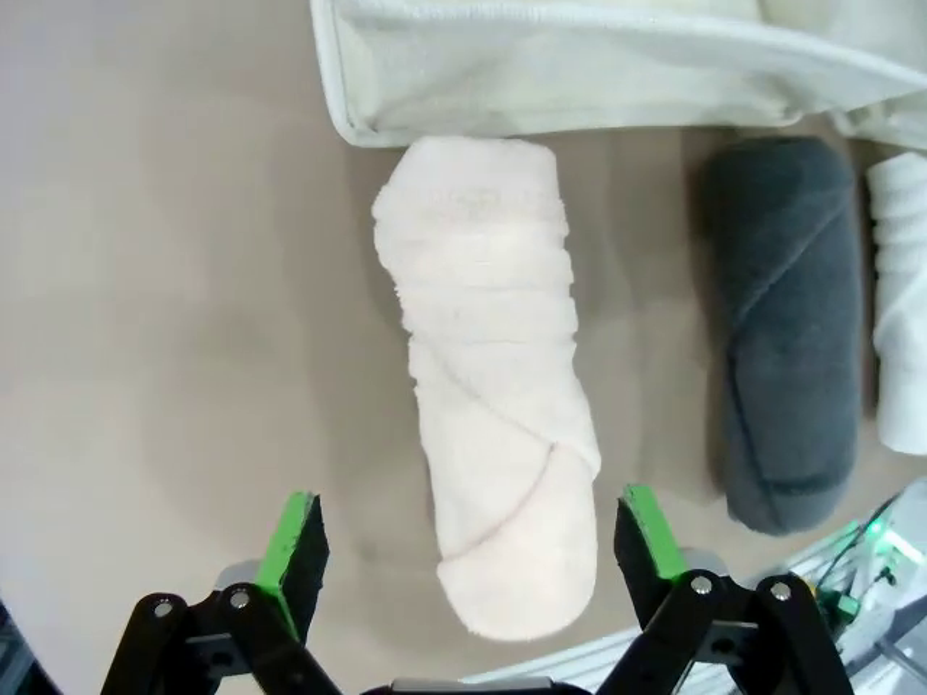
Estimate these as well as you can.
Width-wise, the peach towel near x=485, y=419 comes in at 6 centimeters.
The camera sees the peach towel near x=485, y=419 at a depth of 19 centimeters.
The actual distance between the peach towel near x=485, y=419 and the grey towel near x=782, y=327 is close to 15 centimeters.
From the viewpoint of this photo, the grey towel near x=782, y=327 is 22 centimeters away.
